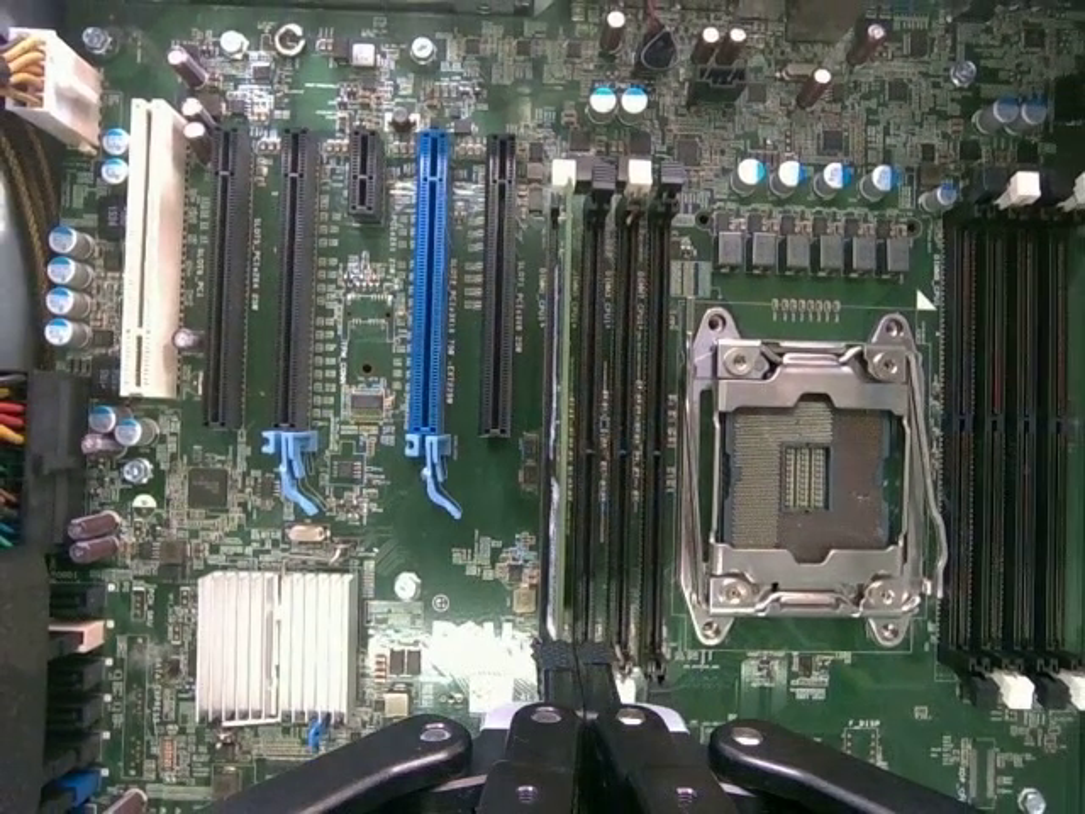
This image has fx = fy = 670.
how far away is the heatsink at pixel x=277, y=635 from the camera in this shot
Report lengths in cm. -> The camera is 19.3 cm from the heatsink at pixel x=277, y=635.
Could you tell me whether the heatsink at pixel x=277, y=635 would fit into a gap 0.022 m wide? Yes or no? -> no
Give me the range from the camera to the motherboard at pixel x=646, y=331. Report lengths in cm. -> Somewhere near 20.5 cm.
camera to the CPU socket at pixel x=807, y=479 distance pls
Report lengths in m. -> Maybe 0.204 m.
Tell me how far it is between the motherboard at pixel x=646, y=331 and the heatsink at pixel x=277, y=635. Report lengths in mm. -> Close to 142 mm.
